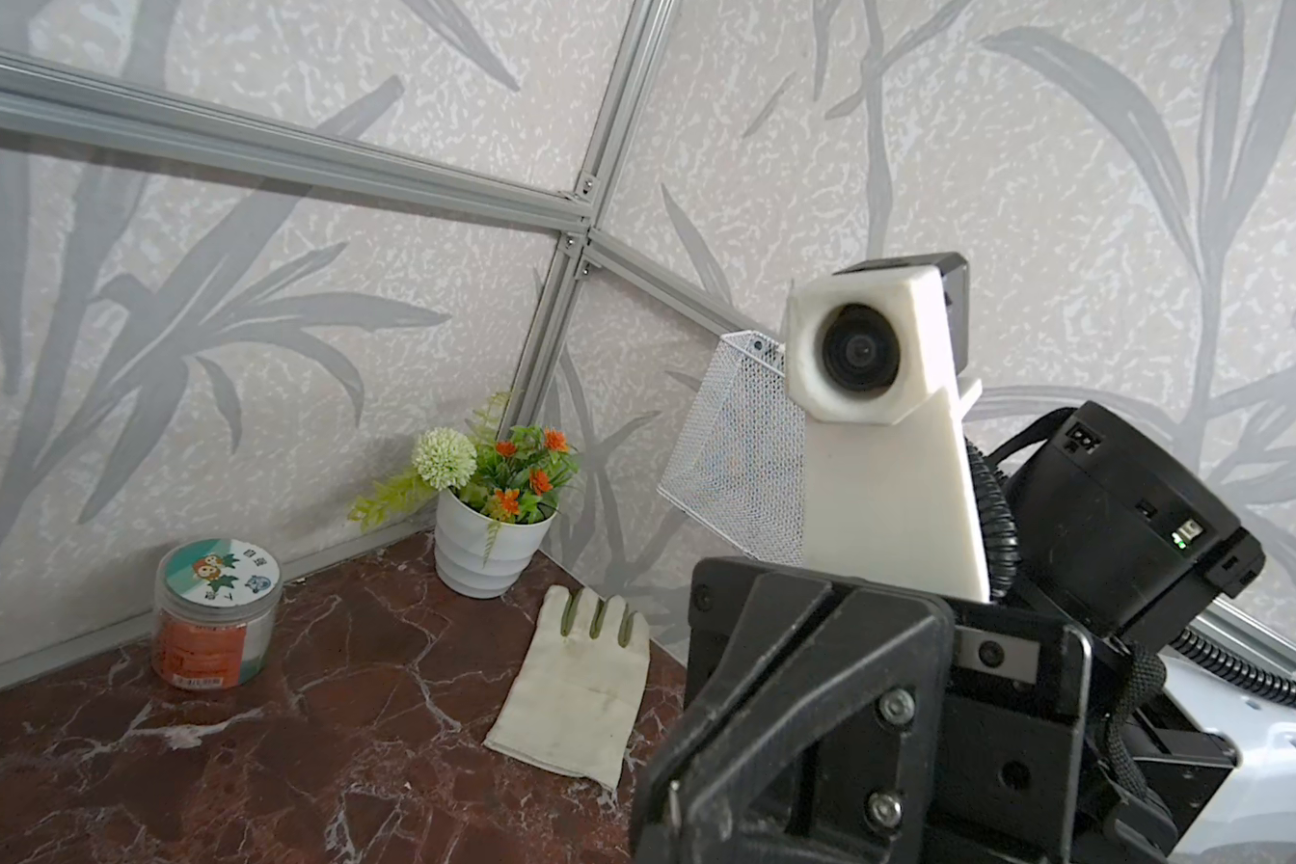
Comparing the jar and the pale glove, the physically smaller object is the jar.
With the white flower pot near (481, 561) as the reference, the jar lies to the left in the picture.
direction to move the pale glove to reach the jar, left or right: left
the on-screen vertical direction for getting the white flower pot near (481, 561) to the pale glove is down
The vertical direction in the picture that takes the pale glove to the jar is up.
